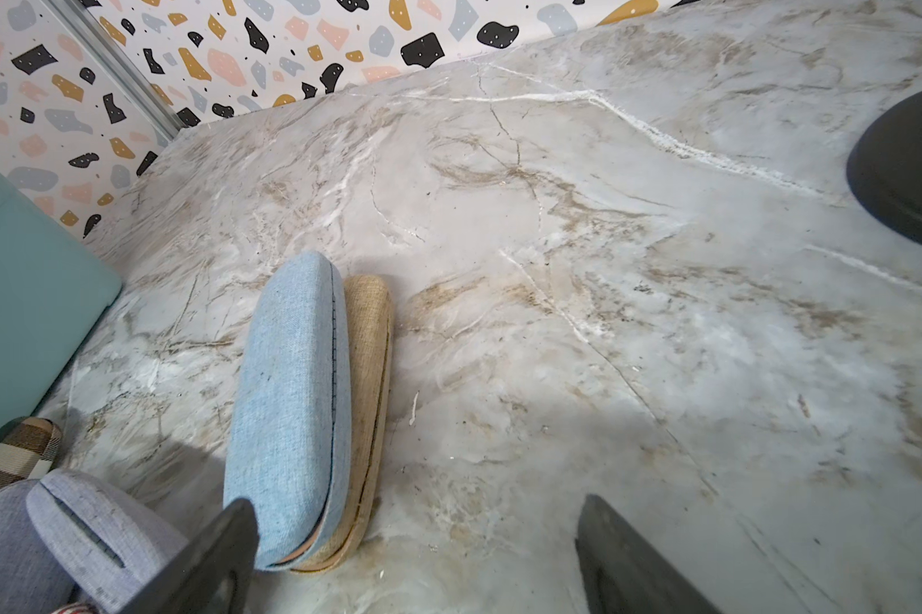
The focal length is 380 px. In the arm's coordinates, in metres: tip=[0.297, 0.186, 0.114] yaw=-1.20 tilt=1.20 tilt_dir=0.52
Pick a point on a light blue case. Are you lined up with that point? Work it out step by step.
Light blue case: pixel (286, 397)
Where the gripper would land if it went straight down: (500, 574)
Offset right in the image ≈ -0.076 m
Offset up in the image ≈ 0.056 m
Image right, in the arm's axes = (cos(yaw), sin(yaw)) = (cos(-1.20), sin(-1.20)) = (0.362, -0.932)
Image up, in the arm's axes = (-sin(yaw), cos(yaw)) = (0.932, 0.362)
Move = offset right · image right + offset up · image up = -0.076 · (0.362, -0.932) + 0.056 · (0.932, 0.362) = (0.025, 0.091) m
Target = tip + move = (0.297, 0.186) + (0.025, 0.091) = (0.322, 0.277) m
Length of the move = √(0.025² + 0.091²) = 0.094 m
Lined up (within 0.02 m)? 0.094 ≥ 0.02, so no
